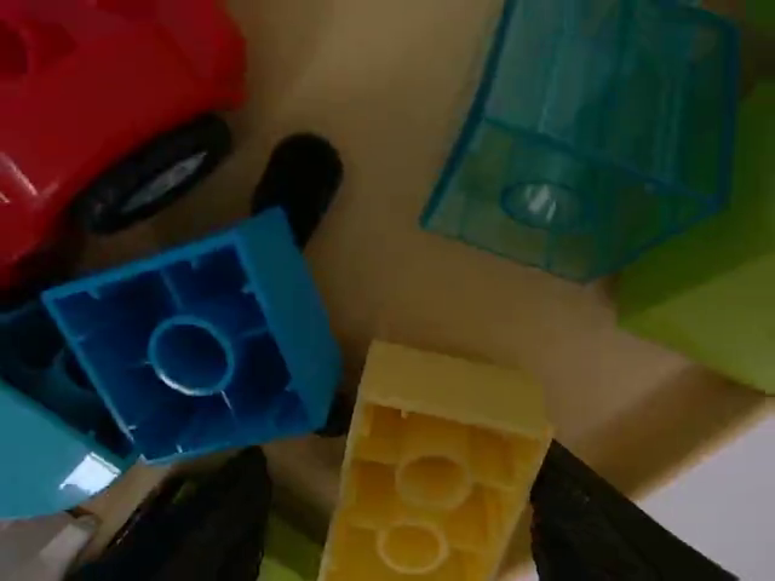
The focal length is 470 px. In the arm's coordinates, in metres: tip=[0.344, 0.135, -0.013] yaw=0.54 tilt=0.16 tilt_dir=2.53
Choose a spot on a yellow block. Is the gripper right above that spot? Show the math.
Yellow block: pixel (418, 485)
Going straight down, the gripper lands at: (400, 466)
Offset right in the image ≈ 0.004 m
Offset up in the image ≈ 0.007 m (as if seen from straight overhead; perspective puts the point's pixel below the landing spot)
Image right, in the arm's axes = (cos(yaw), sin(yaw)) = (cos(0.54), sin(0.54)) = (0.858, 0.514)
Image up, in the arm's axes = (-sin(yaw), cos(yaw)) = (-0.514, 0.858)
Move = offset right · image right + offset up · image up = 0.004 · (0.858, 0.514) + 0.007 · (-0.514, 0.858) = (0.000, 0.008) m
Goal = tip + move = (0.344, 0.135) + (0.000, 0.008) = (0.344, 0.143) m
Distance to move = √(0.000² + 0.008²) = 0.008 m
Lined up (within 0.02 m)? 0.008 < 0.02, so yes
